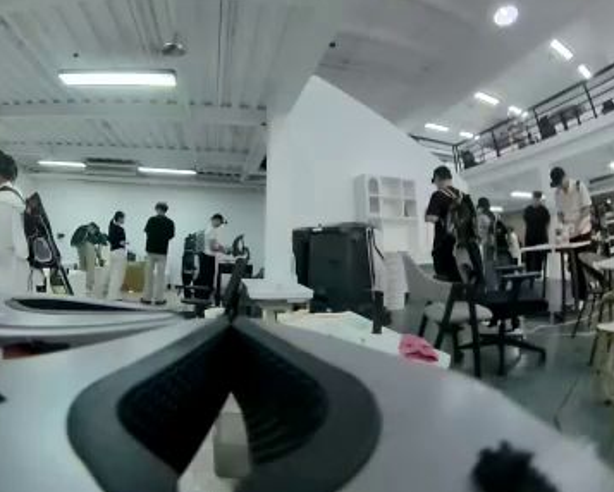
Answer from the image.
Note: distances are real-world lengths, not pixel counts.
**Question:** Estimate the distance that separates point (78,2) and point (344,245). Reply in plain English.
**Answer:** roughly 3.04 m

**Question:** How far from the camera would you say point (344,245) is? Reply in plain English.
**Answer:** Around 2.39 m.

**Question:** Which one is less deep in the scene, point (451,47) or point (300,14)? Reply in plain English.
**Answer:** Point (300,14) is closer to the camera.

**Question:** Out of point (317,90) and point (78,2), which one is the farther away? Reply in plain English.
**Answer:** Point (317,90) is further.

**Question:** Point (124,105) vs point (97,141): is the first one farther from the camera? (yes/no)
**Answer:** no

